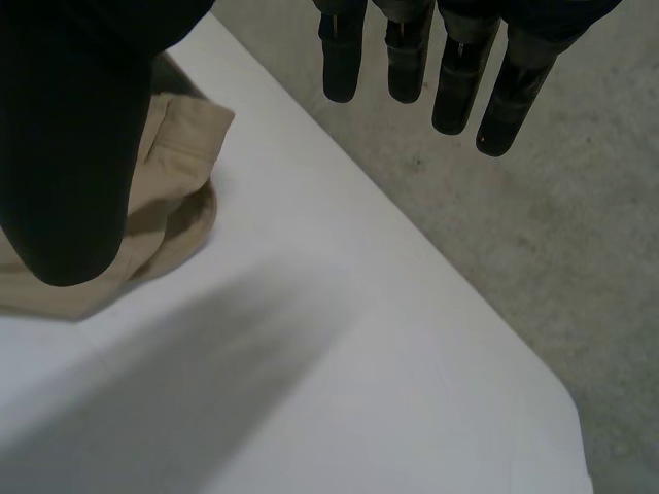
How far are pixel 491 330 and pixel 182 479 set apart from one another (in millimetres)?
495

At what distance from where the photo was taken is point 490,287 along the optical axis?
0.651 meters

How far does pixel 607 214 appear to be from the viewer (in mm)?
555

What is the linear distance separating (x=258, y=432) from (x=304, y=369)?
0.065 metres

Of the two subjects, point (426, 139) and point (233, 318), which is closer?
point (233, 318)

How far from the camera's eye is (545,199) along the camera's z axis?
0.585 metres

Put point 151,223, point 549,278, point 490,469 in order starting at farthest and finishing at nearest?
1. point 549,278
2. point 490,469
3. point 151,223

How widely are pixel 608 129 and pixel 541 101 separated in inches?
3.61

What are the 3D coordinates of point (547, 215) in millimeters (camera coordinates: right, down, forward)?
(323, -41, 589)

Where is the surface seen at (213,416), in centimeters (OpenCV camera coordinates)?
(-6.6, 10.1, 23.7)

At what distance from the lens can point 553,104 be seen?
55.1 cm

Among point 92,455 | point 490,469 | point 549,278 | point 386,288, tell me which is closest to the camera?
point 92,455

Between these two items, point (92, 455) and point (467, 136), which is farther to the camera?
point (467, 136)

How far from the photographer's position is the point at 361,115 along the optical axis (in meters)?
0.676

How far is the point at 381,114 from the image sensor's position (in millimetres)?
660

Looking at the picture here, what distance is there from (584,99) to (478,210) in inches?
7.91

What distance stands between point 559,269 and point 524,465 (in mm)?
305

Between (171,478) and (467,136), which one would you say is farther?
(467,136)

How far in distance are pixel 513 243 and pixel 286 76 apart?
1.554ft

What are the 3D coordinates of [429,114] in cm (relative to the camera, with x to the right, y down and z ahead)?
(16.1, -20.0, 62.7)

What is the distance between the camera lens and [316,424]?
277 millimetres

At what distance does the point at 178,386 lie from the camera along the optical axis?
235 mm

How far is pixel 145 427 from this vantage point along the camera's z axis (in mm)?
210
